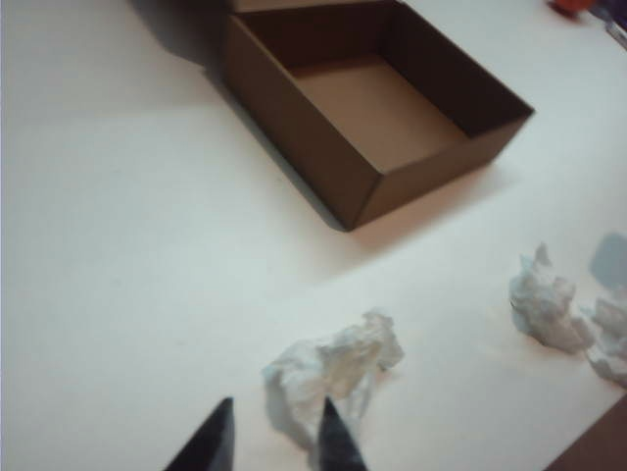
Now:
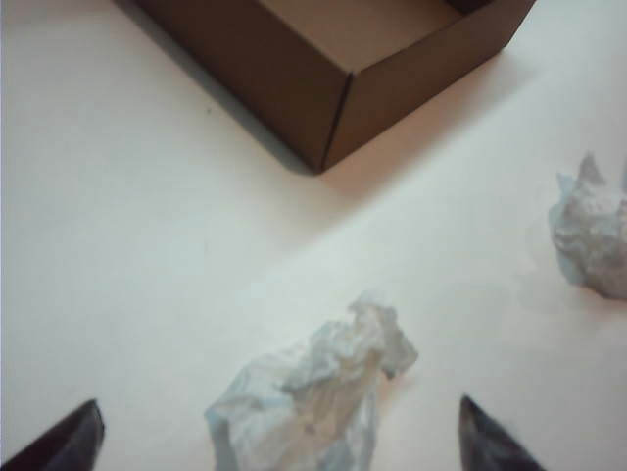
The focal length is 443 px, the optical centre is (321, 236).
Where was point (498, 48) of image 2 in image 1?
[489, 160]
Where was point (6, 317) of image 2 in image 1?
[149, 291]
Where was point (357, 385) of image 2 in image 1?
[363, 361]
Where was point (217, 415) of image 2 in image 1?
[273, 369]
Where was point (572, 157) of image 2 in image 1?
[534, 245]
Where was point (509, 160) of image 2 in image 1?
[486, 240]
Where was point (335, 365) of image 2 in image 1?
[352, 342]
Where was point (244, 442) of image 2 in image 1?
[291, 382]
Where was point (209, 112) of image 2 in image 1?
[280, 180]
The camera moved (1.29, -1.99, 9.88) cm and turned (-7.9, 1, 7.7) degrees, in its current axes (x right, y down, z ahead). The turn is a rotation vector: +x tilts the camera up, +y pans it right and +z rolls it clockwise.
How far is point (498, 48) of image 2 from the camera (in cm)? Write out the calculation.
In image 1: (489, 160)
Lens distortion: small
Corrected for the turn = (489, 160) rotated by (7.9, -1, -7.7) degrees = (470, 74)
Disparity in x = 470 - 498 = -28 px
Pixels from centre = 470 - 321 = 149 px
Depth = (focal length * move right - pixels from centre * move ahead) / disparity = (443 * 1.29 - 149 * 9.88) / (-28) = (571.47 - 1472.12) / (-28) = -900.65 / (-28) = 32.2 cm
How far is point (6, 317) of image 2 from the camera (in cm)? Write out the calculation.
In image 1: (149, 291)
Lens distortion: small
Corrected for the turn = (149, 291) rotated by (7.9, -1, -7.7) degrees = (147, 253)
Disparity in x = 147 - 6 = 141 px
Pixels from centre = 147 - 321 = -174 px
Depth = (focal length * move right - pixels from centre * move ahead) / disparity = (443 * 1.29 - (-174) * 9.88) / 141 = (571.47 - (-1719.12)) / 141 = 2290.59 / 141 = 16.2 cm
